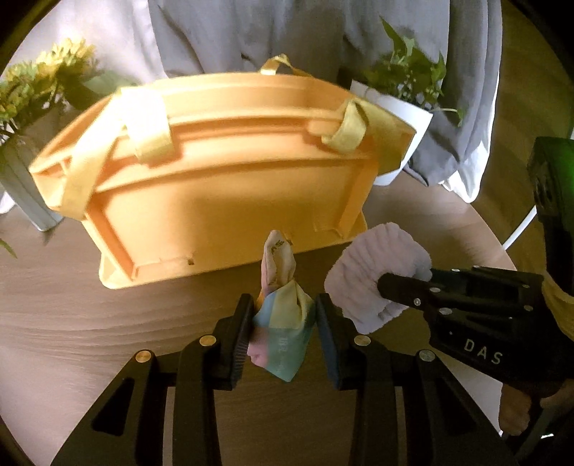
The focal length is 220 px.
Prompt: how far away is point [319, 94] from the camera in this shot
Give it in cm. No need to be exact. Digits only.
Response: 24

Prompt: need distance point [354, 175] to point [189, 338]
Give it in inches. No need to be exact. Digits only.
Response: 7

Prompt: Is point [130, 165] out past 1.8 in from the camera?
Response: yes

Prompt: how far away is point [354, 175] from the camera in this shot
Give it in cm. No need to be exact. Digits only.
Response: 17

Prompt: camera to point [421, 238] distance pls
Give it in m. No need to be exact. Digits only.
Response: 0.27

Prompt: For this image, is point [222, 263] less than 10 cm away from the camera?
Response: no

